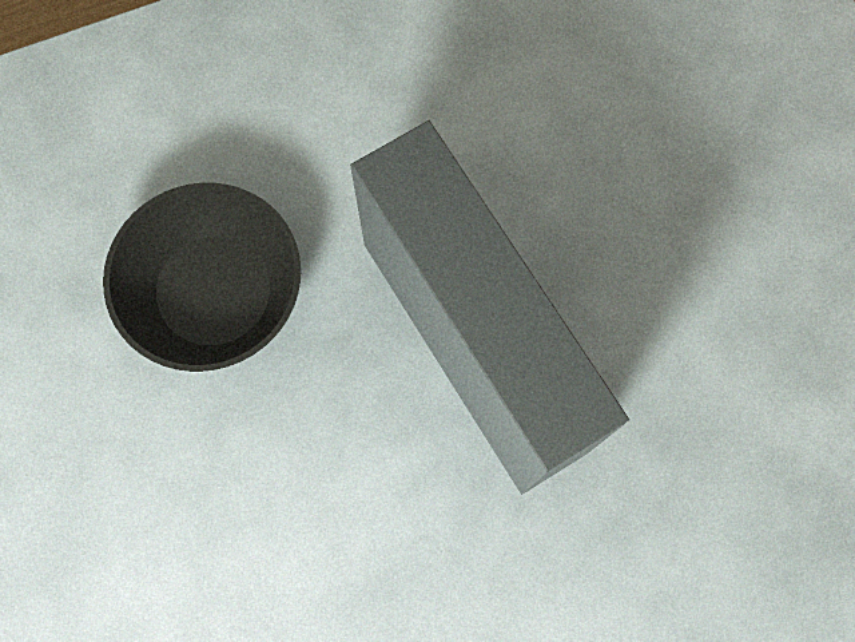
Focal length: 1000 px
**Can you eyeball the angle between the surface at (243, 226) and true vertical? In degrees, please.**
Approx. 36 degrees

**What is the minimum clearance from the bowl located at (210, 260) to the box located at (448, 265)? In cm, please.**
Approx. 3.7 cm

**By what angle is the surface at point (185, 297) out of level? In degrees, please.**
Approx. 0 degrees

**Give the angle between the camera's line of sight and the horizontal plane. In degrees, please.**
Approx. 75 degrees

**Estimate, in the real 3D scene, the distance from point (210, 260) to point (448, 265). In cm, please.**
Approx. 18.4 cm

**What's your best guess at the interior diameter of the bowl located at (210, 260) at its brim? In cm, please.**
Approx. 10.3 cm

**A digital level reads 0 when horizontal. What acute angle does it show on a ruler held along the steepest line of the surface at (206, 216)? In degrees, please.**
Approx. 55 degrees

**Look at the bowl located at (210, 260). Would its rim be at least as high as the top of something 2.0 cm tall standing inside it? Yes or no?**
Yes

